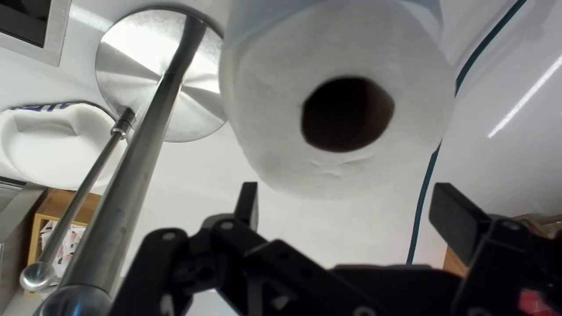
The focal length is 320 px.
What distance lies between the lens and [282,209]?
1.822 feet

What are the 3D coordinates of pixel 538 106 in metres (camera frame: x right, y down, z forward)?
(0.405, -0.084, 0.511)

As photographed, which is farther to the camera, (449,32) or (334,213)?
(334,213)

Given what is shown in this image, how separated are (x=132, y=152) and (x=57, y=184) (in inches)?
10.67

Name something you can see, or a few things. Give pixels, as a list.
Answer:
- cable (421, 200)

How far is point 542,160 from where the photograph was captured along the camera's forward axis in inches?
22.79

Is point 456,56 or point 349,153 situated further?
point 456,56

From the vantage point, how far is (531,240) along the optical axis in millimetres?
110

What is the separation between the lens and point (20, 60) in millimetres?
369

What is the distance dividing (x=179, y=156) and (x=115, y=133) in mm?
111

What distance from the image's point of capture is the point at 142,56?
37.3 cm

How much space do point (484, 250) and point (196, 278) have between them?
0.092m

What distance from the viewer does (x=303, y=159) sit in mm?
169

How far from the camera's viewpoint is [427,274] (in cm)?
9.3

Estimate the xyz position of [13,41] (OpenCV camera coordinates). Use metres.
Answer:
(-0.299, -0.131, 0.358)

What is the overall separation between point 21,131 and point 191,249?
15.68 inches

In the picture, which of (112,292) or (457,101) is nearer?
(112,292)

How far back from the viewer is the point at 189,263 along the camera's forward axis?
0.355 ft
